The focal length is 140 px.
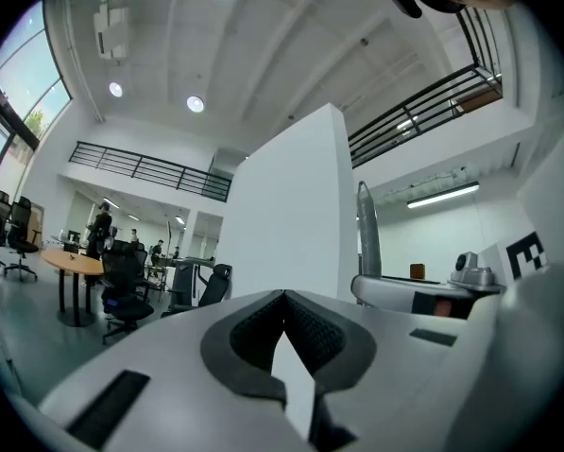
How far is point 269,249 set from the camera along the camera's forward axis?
2.742 ft

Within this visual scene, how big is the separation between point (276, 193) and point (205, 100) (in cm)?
591.1

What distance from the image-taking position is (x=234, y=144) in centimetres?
483.6

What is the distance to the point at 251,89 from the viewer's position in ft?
11.540

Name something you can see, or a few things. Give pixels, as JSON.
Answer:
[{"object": "handle", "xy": [366, 234]}]

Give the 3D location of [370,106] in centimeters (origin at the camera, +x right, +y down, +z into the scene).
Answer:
(300.4, -401.0, 343.1)

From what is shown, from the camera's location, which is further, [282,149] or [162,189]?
[162,189]

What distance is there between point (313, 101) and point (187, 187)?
16.761ft

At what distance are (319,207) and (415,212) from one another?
2.956m

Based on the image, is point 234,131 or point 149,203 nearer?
point 149,203

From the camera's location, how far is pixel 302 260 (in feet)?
1.762

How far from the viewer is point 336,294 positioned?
0.366 meters

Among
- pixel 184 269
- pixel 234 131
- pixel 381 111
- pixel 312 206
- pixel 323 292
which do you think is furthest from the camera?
pixel 234 131

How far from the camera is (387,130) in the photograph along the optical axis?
1754mm

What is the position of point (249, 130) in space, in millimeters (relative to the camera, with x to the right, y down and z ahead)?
(-1344, -3946, 5159)

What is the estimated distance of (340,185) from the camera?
0.454 meters

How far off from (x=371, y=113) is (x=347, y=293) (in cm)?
577.8

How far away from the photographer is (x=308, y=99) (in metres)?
3.820
